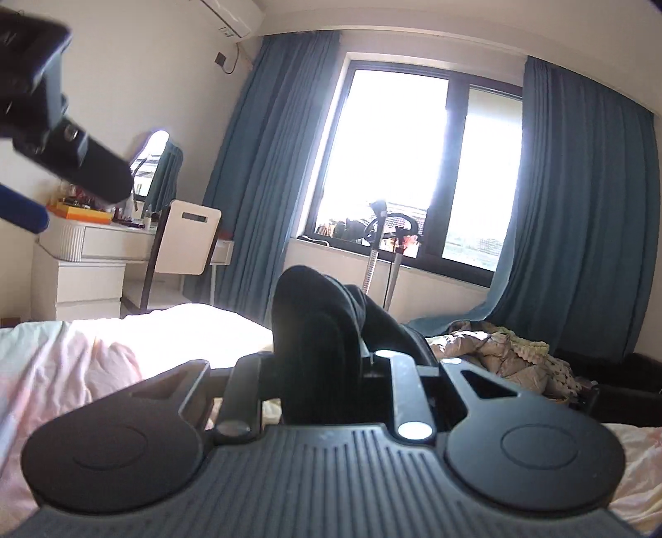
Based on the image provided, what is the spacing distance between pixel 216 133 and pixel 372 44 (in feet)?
4.334

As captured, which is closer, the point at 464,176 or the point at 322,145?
the point at 464,176

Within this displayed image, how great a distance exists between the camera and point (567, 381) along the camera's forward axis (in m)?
1.025

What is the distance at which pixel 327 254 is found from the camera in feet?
6.178

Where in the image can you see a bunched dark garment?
[314, 314]

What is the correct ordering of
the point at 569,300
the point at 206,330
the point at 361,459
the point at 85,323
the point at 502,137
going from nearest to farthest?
the point at 361,459
the point at 85,323
the point at 206,330
the point at 569,300
the point at 502,137

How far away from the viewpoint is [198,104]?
1.730 metres

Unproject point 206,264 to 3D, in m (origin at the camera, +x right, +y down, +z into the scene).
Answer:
(-0.616, -0.010, 1.526)

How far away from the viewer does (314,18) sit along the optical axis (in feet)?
5.718

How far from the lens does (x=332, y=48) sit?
6.063 ft

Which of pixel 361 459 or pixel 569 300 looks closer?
pixel 361 459

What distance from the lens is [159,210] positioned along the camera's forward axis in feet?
5.484

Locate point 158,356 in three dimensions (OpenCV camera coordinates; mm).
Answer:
(-265, 144, 427)

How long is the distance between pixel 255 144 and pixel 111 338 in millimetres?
1886

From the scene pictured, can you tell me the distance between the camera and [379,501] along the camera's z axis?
0.129ft

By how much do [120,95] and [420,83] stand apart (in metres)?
1.938

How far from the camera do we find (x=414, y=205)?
1.898 m

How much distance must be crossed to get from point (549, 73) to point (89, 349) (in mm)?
2433
